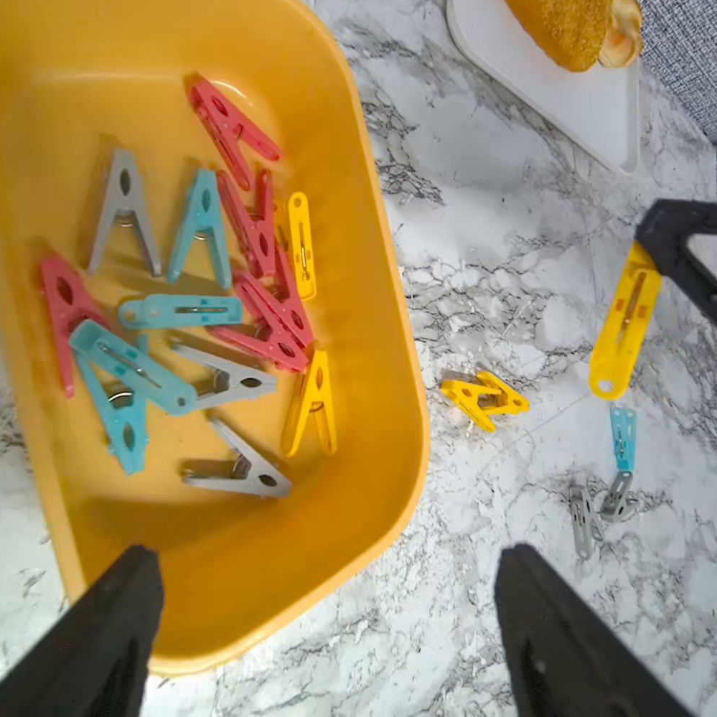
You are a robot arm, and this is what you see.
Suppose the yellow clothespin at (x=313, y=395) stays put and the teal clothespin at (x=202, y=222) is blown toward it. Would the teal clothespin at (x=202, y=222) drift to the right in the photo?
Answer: yes
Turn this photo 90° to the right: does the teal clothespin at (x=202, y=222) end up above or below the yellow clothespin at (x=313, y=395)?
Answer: above
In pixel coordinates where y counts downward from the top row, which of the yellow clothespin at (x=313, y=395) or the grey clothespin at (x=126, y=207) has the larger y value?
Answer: the yellow clothespin
